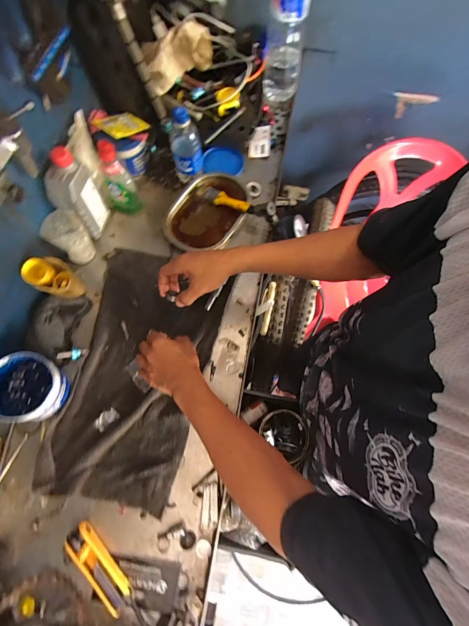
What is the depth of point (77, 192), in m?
0.572
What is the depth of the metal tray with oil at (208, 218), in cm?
68.7
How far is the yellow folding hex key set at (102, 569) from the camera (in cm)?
46.6
